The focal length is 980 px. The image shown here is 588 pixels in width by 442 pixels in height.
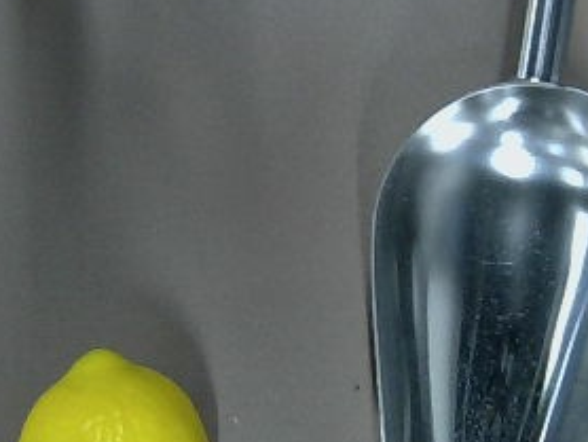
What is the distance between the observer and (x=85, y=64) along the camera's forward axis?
0.359 metres

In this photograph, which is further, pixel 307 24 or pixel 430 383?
pixel 307 24

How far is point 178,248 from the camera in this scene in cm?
35.6

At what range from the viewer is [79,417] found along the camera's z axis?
30.0 cm

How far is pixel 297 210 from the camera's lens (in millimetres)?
359

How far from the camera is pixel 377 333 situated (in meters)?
0.344

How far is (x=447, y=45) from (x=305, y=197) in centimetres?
7.7

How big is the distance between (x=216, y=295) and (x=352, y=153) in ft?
0.236

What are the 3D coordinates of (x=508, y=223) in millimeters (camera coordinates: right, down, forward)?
(71, 1, 329)

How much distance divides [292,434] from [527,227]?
0.366 feet

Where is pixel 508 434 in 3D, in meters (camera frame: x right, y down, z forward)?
(0.073, 0.073, 0.337)

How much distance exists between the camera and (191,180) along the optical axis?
0.358 metres

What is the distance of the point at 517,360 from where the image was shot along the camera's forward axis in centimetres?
33.3

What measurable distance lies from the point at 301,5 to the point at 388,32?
0.034 metres

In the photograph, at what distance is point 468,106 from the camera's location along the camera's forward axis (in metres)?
0.320

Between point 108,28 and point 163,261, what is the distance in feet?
0.290

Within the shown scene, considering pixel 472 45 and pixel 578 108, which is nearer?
pixel 578 108

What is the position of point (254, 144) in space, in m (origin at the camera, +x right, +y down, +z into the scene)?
(-0.014, -0.028, 0.359)

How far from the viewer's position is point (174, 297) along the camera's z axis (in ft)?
1.166

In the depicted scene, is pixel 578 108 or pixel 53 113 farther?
pixel 53 113

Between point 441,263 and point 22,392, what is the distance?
6.19 inches
